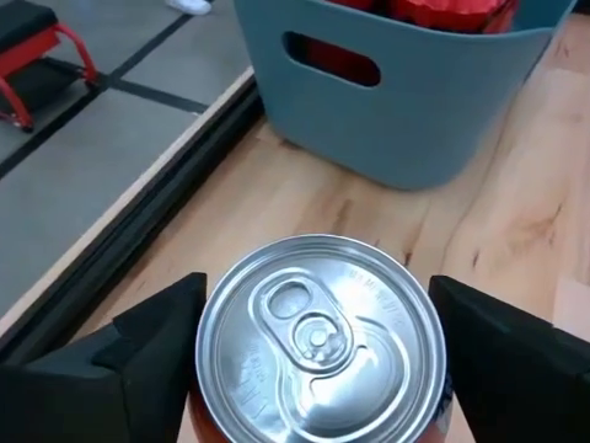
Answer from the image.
Question: Please tell me the depth of the surface at (x=363, y=320) as seen from the camera.
A: 8 centimeters B: 2 centimeters C: 5 centimeters D: 1 centimeter
Answer: A

Question: I want to know how far the surface at (x=294, y=122) is from the camera.
A: 16 centimeters B: 26 centimeters C: 42 centimeters D: 10 centimeters
Answer: B

Question: Which one is closer up, the surface at (x=215, y=139) or the surface at (x=502, y=385)?
A: the surface at (x=215, y=139) B: the surface at (x=502, y=385)
Answer: B

Question: What is the distance between the camera and the surface at (x=97, y=53)?
A: 242 centimeters B: 166 centimeters
Answer: B

Question: Give the depth of the surface at (x=574, y=195) relative to the camera.
A: 24 centimeters B: 5 centimeters C: 8 centimeters D: 14 centimeters
Answer: A

Question: How much distance separates the camera from the surface at (x=100, y=289)?
A: 36 centimeters B: 63 centimeters C: 21 centimeters
Answer: C

Question: How far do you reckon the surface at (x=363, y=320) is from the surface at (x=100, y=289)?
A: 17 centimeters B: 35 centimeters C: 8 centimeters D: 71 centimeters
Answer: A

